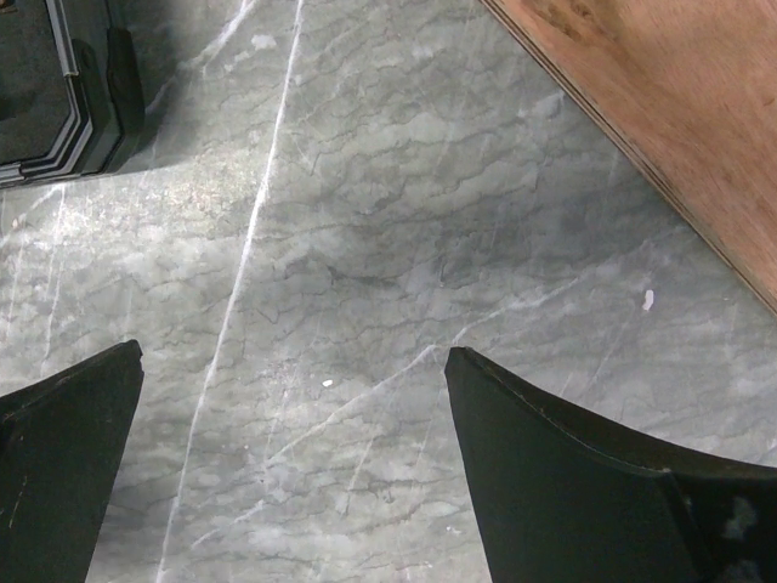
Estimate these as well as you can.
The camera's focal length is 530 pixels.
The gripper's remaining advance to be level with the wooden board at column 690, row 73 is 8.2 cm.
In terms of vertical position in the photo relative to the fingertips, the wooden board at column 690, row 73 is further up.
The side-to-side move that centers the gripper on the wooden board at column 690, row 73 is 12.9 cm right.
